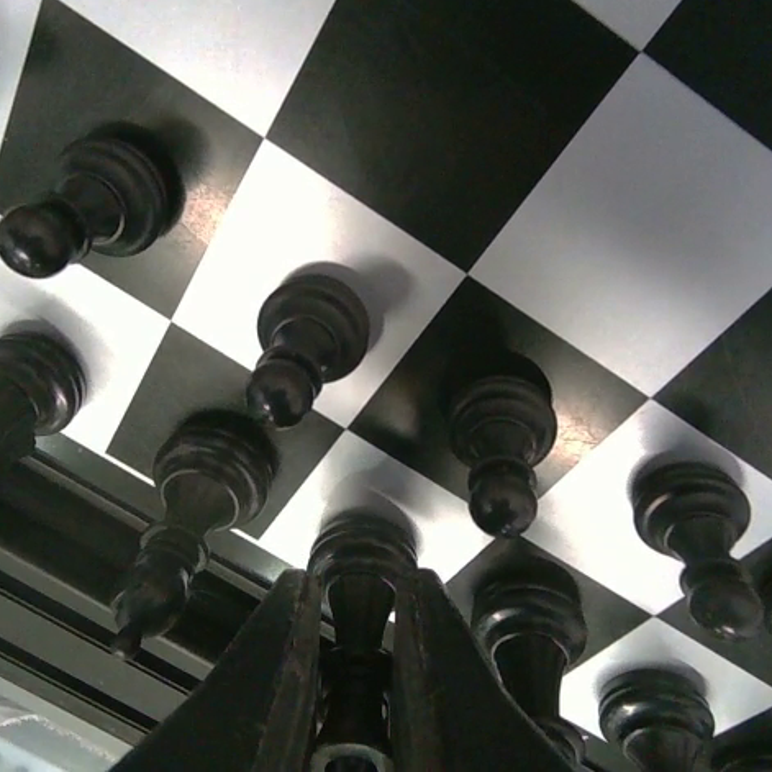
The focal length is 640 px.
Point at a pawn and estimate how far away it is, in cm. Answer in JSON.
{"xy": [690, 510], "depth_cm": 8.9}
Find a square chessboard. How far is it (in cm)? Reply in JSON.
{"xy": [613, 182], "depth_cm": 7.7}
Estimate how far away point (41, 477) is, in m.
0.17
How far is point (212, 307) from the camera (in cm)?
9.5
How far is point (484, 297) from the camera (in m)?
0.09
